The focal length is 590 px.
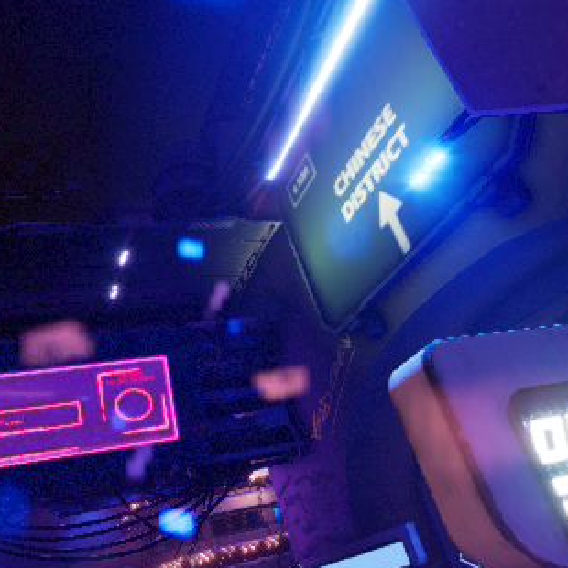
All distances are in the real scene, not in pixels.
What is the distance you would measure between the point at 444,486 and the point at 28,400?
15628 millimetres

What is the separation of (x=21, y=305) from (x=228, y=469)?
862cm

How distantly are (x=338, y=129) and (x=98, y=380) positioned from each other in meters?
9.65

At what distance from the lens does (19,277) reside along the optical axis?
579 inches

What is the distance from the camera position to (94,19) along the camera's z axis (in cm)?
7229

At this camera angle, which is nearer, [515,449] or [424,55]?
[515,449]

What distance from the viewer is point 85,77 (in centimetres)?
7575

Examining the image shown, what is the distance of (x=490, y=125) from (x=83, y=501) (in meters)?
14.8

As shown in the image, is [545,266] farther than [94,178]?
No

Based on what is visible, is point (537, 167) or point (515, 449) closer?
point (515, 449)

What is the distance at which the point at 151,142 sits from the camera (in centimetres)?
7902

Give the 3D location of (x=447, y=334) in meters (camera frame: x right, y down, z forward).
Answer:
(4.37, 1.51, 17.11)

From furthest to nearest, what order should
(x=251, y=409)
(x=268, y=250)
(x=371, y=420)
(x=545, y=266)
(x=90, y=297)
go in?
(x=268, y=250), (x=251, y=409), (x=371, y=420), (x=90, y=297), (x=545, y=266)

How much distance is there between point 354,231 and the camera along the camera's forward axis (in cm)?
1626

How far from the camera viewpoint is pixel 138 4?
7573cm

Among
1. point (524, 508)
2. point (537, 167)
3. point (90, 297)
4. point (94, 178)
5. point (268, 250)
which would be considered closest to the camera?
point (524, 508)

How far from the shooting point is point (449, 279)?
14337 mm

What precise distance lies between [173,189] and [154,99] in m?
59.2

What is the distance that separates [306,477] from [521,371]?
1868 centimetres

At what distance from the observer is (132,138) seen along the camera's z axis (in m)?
77.7

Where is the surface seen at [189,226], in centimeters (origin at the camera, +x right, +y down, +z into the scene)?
(-252, -144, 1538)

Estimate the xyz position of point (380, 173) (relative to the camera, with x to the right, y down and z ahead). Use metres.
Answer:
(2.18, -2.56, 15.33)

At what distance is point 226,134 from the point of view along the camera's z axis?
27090 millimetres
